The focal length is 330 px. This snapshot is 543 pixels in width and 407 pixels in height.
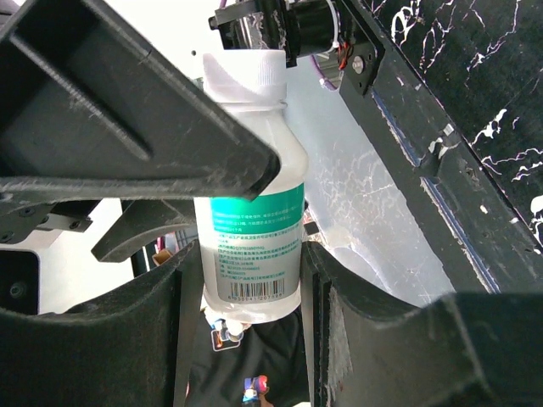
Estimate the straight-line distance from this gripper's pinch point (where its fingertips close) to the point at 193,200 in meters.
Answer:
0.042

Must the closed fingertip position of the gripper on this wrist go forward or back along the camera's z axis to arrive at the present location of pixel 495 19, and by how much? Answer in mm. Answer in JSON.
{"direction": "forward", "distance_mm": 72}

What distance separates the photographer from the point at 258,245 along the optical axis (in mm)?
117

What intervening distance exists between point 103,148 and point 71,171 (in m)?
0.012

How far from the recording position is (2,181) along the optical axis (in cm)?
9.3

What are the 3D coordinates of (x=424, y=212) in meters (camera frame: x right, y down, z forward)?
(0.165, 0.006, 0.360)

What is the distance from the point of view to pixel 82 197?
97 mm

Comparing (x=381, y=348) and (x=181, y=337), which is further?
(x=181, y=337)

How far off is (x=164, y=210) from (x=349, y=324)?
0.131 m

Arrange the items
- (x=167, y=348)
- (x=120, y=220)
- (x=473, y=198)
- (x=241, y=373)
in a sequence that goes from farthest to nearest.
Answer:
1. (x=241, y=373)
2. (x=473, y=198)
3. (x=120, y=220)
4. (x=167, y=348)

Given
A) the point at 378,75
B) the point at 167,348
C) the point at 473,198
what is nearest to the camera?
the point at 167,348

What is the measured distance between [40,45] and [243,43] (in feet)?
0.991

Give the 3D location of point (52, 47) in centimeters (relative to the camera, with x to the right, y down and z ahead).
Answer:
(-6.4, -4.6, 9.6)

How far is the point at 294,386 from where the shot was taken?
0.919 m

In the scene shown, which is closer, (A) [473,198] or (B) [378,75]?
(A) [473,198]

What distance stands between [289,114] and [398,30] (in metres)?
0.425

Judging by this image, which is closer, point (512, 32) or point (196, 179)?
point (196, 179)

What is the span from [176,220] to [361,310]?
0.408 ft

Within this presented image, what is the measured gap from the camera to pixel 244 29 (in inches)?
14.02

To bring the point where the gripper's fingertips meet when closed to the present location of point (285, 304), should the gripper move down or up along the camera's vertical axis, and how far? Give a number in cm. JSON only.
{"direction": "down", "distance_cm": 2.2}

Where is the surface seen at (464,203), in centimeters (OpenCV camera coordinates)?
(17.5, -0.3, 30.2)

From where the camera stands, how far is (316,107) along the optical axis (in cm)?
57.4

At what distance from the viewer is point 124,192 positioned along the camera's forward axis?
0.093 m

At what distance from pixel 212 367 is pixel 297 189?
1022 mm

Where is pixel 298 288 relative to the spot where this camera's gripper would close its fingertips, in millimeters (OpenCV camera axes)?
(19, 17, -13)

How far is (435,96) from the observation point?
296mm

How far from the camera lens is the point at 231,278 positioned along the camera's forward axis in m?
0.122
